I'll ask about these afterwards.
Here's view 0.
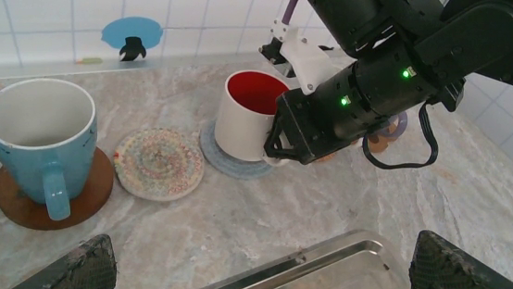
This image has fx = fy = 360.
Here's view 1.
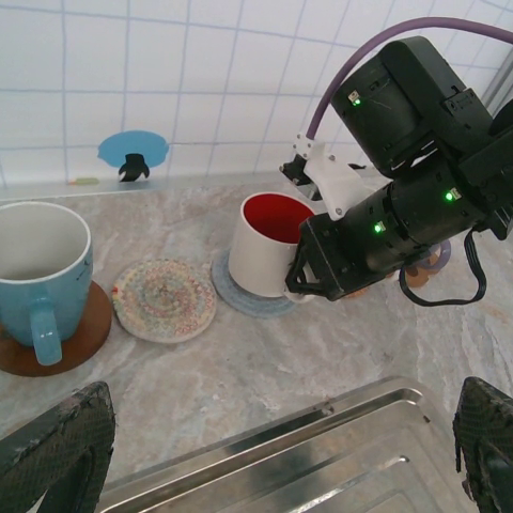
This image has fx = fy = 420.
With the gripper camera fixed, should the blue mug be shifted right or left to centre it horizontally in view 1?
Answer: right
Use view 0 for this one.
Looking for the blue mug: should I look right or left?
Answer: left
